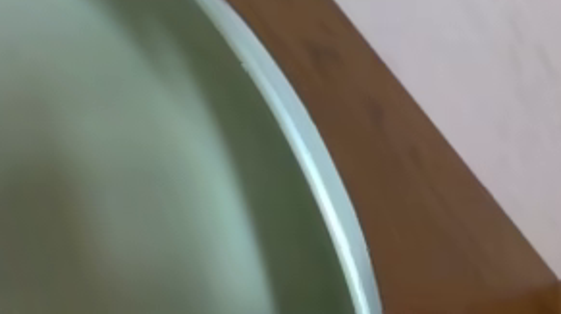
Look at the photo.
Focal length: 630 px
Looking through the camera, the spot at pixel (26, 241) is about 5.5 in away.
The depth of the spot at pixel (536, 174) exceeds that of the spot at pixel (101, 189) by 24.5 in.
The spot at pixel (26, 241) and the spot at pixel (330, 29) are 20.6 in apart.
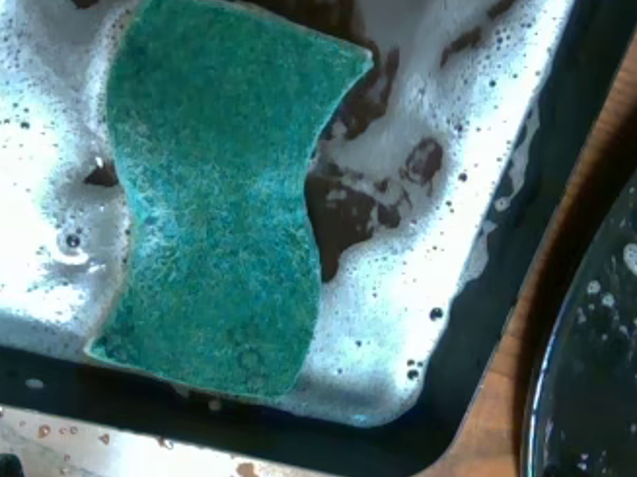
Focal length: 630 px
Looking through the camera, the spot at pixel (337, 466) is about 8.3 in away.
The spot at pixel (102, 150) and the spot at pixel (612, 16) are 6.5 in apart.
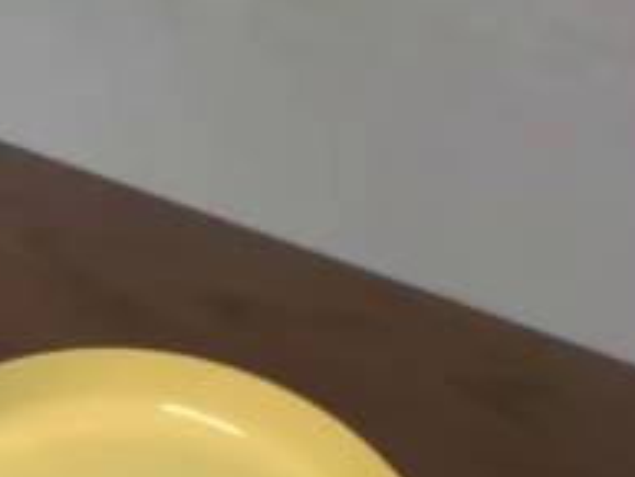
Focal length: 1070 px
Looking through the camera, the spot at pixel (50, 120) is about 25.1 in away.
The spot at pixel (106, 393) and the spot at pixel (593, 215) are 12.7 in apart.
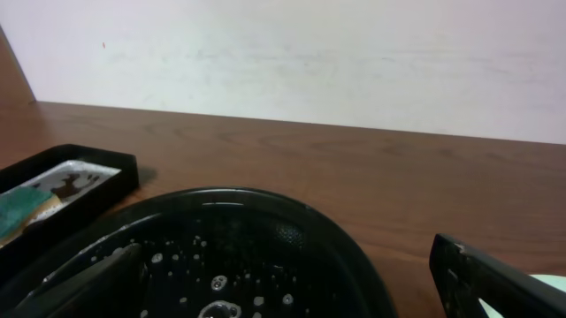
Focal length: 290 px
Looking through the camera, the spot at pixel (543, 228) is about 13.1 in away.
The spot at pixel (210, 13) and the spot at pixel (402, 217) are 20.4 in apart.
